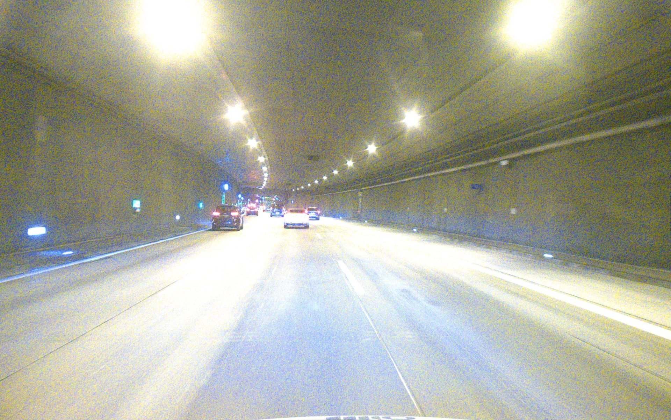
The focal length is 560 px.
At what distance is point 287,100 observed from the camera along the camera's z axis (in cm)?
1982

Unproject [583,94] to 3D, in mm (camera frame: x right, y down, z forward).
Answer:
(7190, -3171, 16750)

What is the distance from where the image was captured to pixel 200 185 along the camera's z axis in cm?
4488

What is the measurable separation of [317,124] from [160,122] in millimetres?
7475

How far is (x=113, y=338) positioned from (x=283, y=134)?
940 inches

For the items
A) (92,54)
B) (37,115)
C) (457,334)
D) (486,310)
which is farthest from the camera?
(37,115)

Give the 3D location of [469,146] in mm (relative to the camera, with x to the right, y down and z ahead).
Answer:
(6459, -2853, 28368)

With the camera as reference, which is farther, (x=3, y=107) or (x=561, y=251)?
(x=561, y=251)

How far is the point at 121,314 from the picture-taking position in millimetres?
7974

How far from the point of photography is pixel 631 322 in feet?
25.0

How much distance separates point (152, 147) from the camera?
2862 centimetres

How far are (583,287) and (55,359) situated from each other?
9073mm

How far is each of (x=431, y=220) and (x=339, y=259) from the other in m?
20.5

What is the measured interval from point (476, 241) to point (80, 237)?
15579 mm

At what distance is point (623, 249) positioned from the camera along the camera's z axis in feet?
49.1

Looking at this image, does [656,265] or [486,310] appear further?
[656,265]

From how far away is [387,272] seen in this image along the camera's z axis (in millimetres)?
13179

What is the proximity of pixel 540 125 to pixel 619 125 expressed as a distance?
4351 mm

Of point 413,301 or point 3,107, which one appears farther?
point 3,107

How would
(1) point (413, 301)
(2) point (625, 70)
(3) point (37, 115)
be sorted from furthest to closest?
(3) point (37, 115)
(2) point (625, 70)
(1) point (413, 301)

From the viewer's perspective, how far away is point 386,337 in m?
6.60

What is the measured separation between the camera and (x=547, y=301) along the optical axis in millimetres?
9309

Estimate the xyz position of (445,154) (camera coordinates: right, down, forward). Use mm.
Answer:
(6205, -2950, 33519)
